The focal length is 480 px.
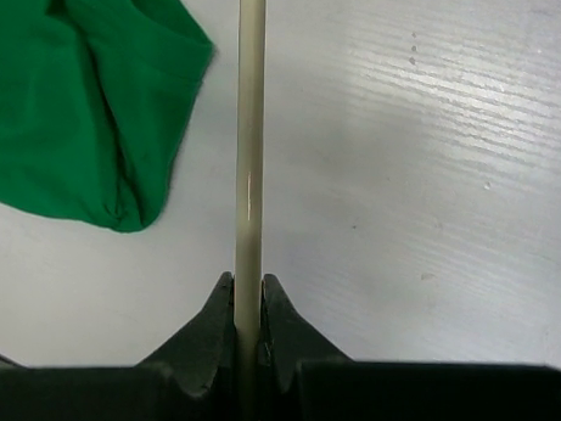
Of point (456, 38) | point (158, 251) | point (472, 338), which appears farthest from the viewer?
point (158, 251)

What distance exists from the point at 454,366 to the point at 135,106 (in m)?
0.22

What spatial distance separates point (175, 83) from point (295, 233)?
3.61 inches

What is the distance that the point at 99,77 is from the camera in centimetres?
23.5

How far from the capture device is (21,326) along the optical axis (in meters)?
0.28

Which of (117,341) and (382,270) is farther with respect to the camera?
(117,341)

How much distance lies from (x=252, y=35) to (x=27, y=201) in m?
0.21

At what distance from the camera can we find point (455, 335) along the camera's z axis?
0.22m

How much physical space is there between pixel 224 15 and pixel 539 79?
0.14 m

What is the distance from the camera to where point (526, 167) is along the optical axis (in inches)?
8.04

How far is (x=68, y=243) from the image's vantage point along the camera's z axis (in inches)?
10.41

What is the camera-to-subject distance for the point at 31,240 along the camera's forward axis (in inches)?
10.64

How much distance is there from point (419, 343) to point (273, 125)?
0.12 meters

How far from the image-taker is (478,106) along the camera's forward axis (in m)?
0.20

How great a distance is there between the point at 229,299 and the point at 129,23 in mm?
167

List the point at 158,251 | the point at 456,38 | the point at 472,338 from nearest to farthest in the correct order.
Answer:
1. the point at 456,38
2. the point at 472,338
3. the point at 158,251

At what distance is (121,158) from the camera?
0.790 ft

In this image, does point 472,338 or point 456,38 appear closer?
point 456,38

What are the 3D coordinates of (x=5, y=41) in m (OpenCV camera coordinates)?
(-0.146, -0.089, 0.242)

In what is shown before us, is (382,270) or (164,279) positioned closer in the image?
(382,270)

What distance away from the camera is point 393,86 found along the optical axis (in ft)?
0.69

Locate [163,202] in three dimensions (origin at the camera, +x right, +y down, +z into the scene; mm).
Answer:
(-61, -4, 244)

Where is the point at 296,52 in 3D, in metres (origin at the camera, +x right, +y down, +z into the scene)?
(0.006, -0.071, 0.217)
